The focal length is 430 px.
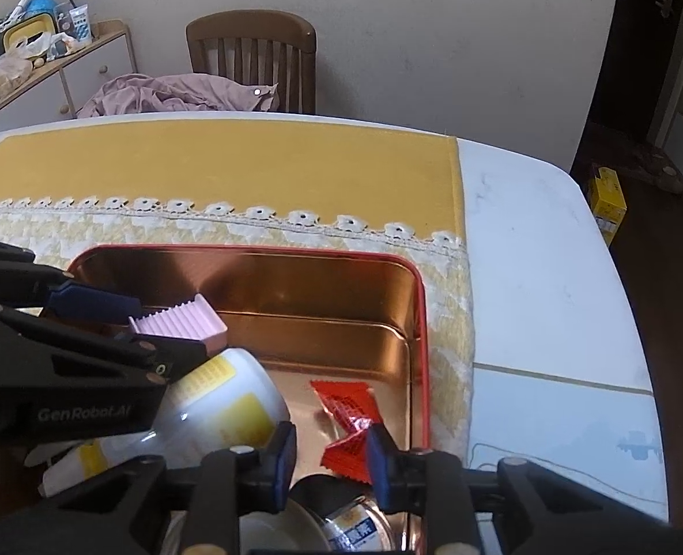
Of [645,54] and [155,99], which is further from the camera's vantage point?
[645,54]

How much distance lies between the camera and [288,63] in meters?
0.950

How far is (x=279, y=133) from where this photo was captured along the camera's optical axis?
422 mm

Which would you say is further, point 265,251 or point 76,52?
point 76,52

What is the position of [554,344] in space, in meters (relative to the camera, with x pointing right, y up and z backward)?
(0.135, -0.039, -0.245)

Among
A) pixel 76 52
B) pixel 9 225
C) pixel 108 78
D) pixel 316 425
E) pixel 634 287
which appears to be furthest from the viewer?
pixel 634 287

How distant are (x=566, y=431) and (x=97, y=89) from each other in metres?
1.233

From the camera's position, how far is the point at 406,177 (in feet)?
1.190

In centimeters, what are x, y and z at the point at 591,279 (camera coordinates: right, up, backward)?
(19.0, 0.4, -28.8)

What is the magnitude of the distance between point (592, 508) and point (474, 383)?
165 mm

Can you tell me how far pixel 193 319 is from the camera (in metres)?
0.213

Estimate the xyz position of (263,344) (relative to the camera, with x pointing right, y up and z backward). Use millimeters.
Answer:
(-43, -36, -231)

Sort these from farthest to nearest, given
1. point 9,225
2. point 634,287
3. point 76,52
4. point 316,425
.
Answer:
1. point 634,287
2. point 76,52
3. point 9,225
4. point 316,425

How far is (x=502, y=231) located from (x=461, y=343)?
0.124 meters

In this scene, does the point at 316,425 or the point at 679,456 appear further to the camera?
the point at 679,456

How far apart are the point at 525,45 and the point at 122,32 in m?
1.083

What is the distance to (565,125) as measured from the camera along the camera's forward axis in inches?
39.99

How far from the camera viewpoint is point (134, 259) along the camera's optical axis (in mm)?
212

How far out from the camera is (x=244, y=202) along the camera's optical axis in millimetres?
337

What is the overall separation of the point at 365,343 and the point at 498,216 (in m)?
0.178

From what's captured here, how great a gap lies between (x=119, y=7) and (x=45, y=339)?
1.308 metres

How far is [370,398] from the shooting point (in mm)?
188

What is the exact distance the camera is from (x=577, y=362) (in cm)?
23.5
